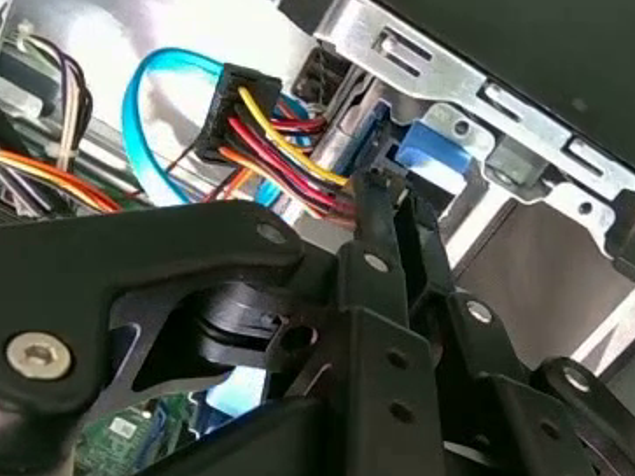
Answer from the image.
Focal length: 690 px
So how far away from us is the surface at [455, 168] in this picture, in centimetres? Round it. 16
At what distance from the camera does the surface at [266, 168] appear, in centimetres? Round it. 17
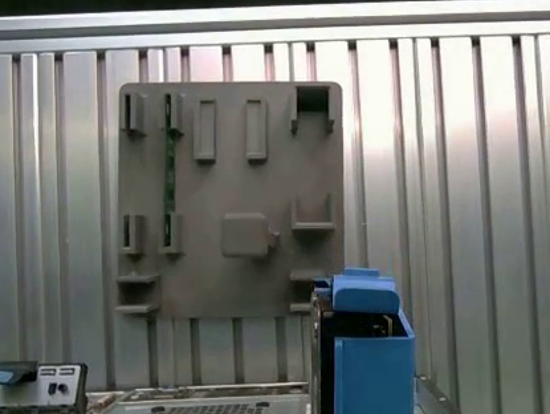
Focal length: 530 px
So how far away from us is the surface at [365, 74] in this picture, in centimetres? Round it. 50
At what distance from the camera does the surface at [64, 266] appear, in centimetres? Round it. 50
